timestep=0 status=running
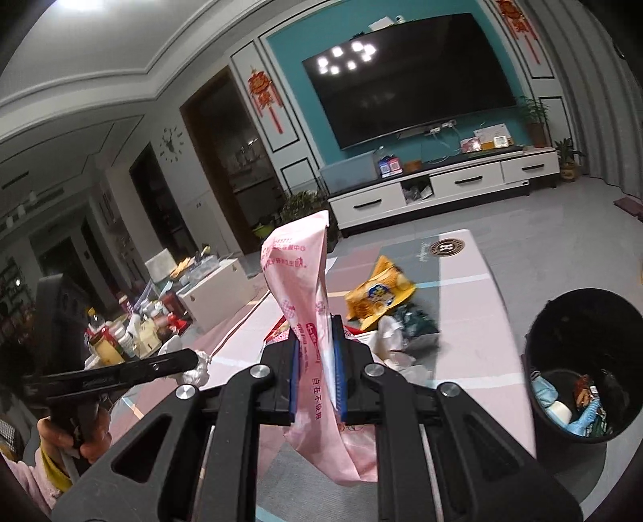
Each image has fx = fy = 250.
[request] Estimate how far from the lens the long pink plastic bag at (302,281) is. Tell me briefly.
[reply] I'd say 0.11 meters.
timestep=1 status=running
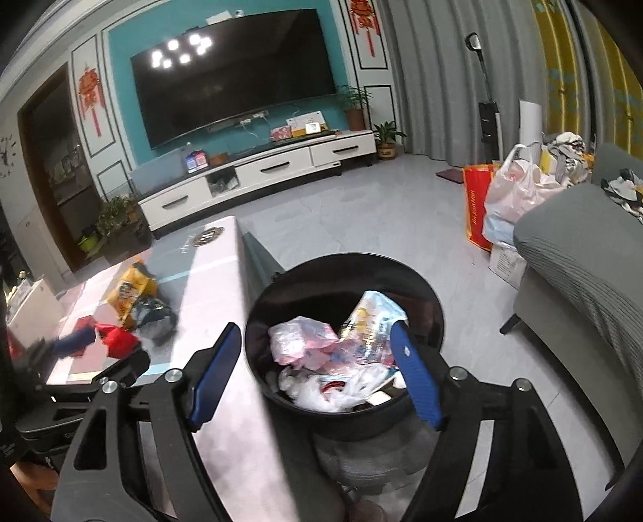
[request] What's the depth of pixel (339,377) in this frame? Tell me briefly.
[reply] Somewhere near 0.28 meters.
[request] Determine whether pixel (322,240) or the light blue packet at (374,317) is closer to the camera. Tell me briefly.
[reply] The light blue packet at (374,317), I think.
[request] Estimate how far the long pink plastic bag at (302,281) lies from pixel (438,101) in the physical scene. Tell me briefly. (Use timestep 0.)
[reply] Straight line: 2.15 meters.
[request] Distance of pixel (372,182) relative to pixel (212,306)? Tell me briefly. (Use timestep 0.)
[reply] About 1.62 meters.
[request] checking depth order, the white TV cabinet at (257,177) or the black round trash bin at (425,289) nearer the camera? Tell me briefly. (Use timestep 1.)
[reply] The black round trash bin is in front.
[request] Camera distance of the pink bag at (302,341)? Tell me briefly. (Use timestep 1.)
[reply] I'd estimate 0.28 meters.
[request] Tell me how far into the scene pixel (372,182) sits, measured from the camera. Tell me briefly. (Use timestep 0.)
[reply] 1.85 meters, roughly.
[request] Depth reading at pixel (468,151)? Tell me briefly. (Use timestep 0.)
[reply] Looks like 1.64 meters.
